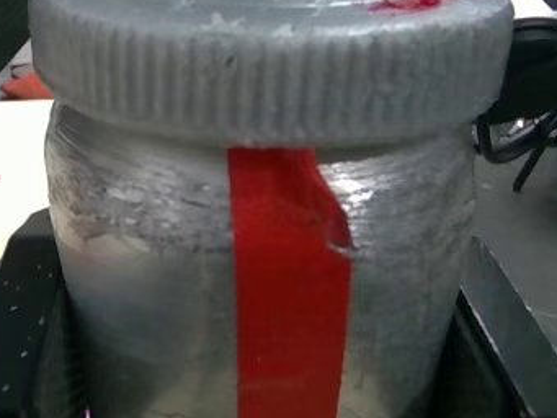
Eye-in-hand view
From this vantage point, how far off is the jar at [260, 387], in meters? 0.062 meters
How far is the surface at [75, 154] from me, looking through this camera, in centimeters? 5.9 centimeters
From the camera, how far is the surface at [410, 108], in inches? 2.2 inches
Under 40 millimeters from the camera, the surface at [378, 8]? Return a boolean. False
